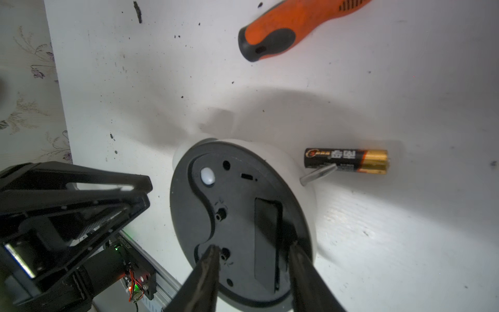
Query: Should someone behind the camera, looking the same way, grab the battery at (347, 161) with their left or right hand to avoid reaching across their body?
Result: right
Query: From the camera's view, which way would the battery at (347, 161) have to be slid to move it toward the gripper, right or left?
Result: left
